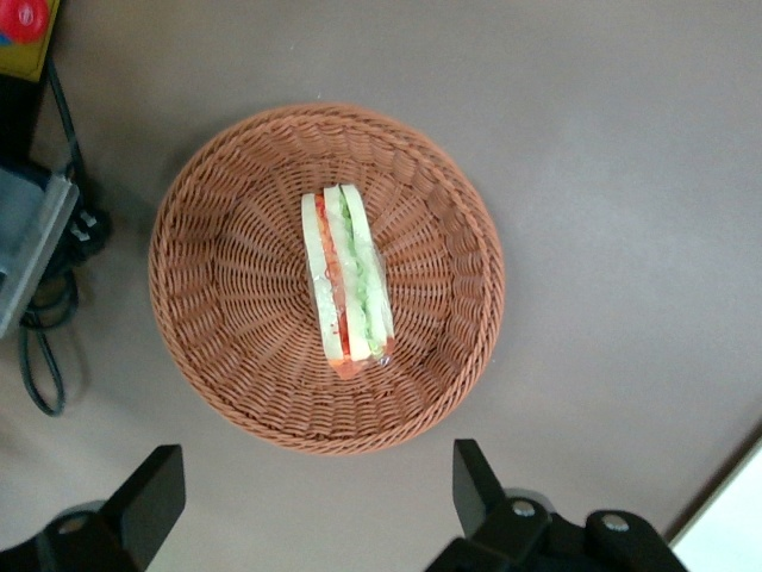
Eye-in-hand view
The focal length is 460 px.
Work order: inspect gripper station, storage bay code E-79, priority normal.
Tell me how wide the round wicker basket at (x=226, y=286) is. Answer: approximately 285 mm
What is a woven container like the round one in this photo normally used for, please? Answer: Holding or serving food
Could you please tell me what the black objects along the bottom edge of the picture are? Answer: The gripper's fingers
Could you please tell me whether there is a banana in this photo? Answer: No, there is no banana in the photo.
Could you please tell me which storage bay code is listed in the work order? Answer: E-79
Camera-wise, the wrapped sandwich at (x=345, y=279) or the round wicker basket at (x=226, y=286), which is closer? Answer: the wrapped sandwich
